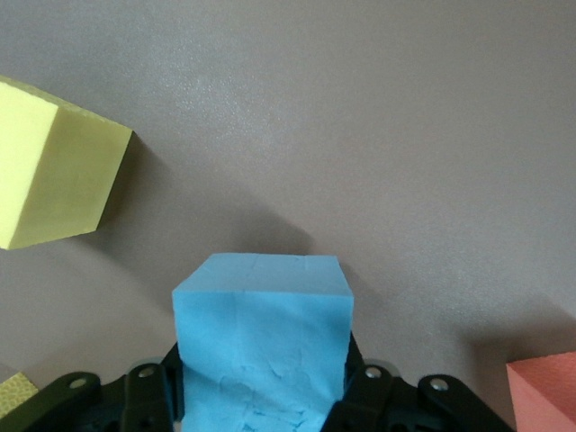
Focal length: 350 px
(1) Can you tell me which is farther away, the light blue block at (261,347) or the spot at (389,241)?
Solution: the spot at (389,241)
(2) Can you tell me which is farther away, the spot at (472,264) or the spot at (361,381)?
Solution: the spot at (472,264)
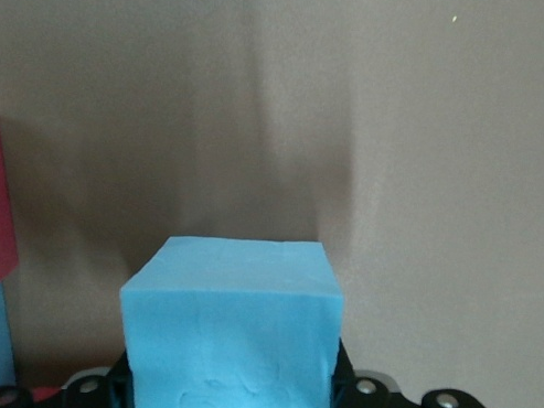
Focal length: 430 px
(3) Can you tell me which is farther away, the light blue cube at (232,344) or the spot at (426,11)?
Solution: the spot at (426,11)
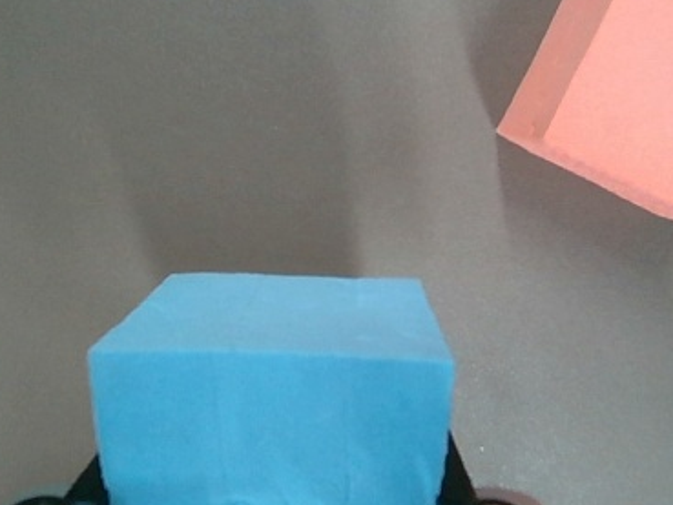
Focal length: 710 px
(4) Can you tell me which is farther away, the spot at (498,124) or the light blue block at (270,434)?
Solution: the spot at (498,124)
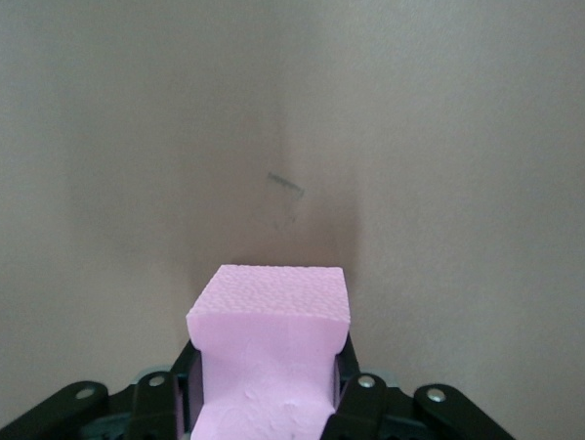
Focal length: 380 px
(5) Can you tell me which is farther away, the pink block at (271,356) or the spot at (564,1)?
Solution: the spot at (564,1)
